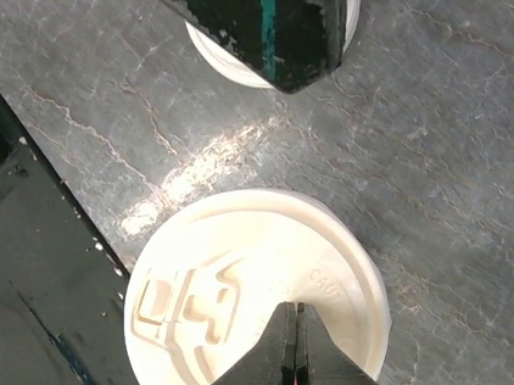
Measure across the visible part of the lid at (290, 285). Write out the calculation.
Physical size ≈ 8.3 cm
Edge pixels: (125, 304), (380, 276)
Size in the image = sqrt((380 - 125)^2 + (304 - 276)^2) = 257 px
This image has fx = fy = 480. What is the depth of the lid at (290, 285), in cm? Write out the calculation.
Depth = focal length * physical size / size in the image = 480 * 8.3 / 257 = 15.5 cm
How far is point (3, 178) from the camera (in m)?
0.280
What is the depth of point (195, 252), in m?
0.151
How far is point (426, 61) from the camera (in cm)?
24.5
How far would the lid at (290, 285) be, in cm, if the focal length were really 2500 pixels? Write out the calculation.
Depth = focal length * physical size / size in the image = 2500 * 8.3 / 257 = 80.7 cm
